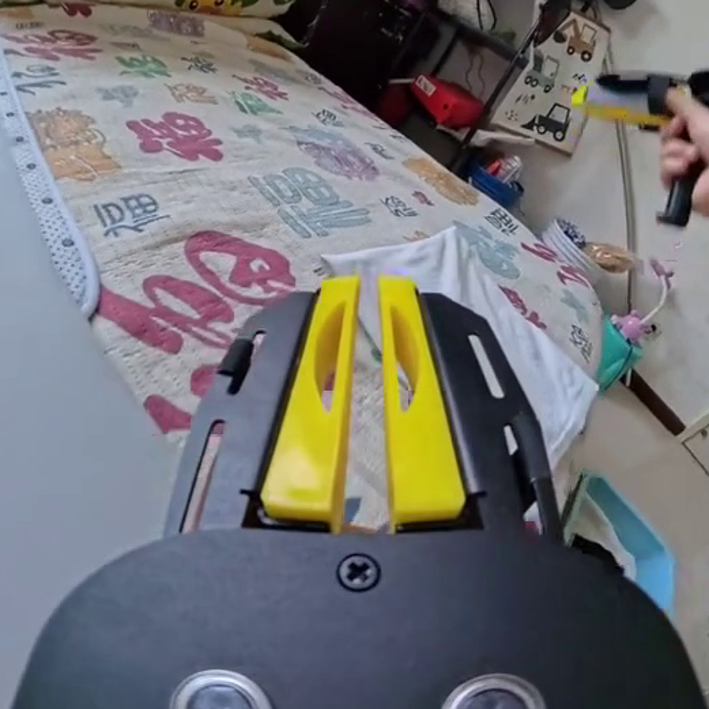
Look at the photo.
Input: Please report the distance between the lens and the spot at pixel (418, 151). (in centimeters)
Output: 98.7 centimeters or so.
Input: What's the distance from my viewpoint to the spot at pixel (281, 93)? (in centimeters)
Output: Looks like 78.6 centimeters.
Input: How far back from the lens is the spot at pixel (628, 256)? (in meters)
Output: Looks like 1.497 meters.
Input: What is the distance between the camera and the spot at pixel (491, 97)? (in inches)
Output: Somewhere near 55.1 inches.
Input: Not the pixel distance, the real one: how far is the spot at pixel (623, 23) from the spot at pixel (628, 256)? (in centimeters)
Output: About 125.7 centimeters apart.
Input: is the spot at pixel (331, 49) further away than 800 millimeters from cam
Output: yep
